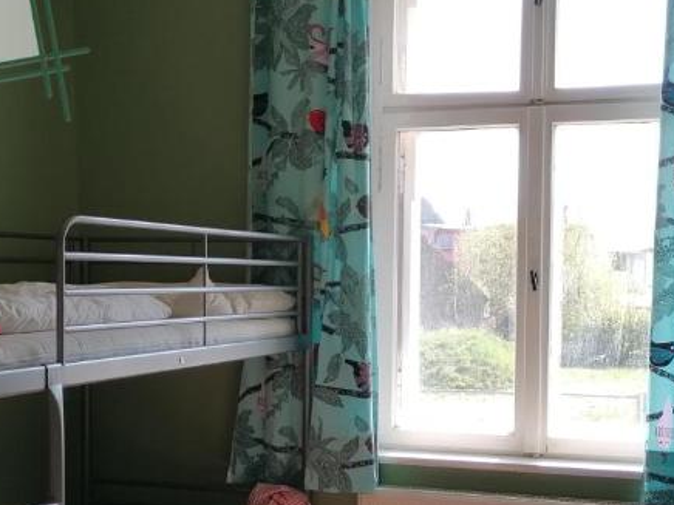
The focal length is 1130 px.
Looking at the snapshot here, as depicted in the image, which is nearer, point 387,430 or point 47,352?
point 47,352

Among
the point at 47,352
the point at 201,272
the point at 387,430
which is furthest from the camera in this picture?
the point at 387,430

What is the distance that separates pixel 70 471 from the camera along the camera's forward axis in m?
4.23

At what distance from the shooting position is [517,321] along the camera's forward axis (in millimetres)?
3851

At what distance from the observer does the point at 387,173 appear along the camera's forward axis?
4.00 m

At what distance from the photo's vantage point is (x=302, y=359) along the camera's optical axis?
153 inches

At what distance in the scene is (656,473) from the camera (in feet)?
11.3

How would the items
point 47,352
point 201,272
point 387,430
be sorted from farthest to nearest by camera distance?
point 387,430 → point 201,272 → point 47,352

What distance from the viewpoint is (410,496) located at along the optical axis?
375 cm

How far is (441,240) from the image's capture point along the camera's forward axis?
398 cm

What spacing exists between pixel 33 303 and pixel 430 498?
169cm

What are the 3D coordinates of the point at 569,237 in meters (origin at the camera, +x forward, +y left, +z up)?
(3.82, -0.79, 0.05)

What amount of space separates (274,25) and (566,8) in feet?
3.26

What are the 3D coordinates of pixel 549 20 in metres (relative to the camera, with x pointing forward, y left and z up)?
(3.84, -0.72, 0.77)

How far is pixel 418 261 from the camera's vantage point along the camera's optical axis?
401cm

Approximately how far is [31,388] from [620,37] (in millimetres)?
2332

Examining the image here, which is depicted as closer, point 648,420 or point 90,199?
point 648,420

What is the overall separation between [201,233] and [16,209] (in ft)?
3.68

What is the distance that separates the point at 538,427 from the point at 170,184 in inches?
63.4

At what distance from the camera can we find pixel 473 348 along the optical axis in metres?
3.93

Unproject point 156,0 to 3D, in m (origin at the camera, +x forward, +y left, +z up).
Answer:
(4.25, 0.66, 0.92)

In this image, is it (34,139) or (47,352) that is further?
(34,139)

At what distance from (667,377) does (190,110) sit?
6.39 ft
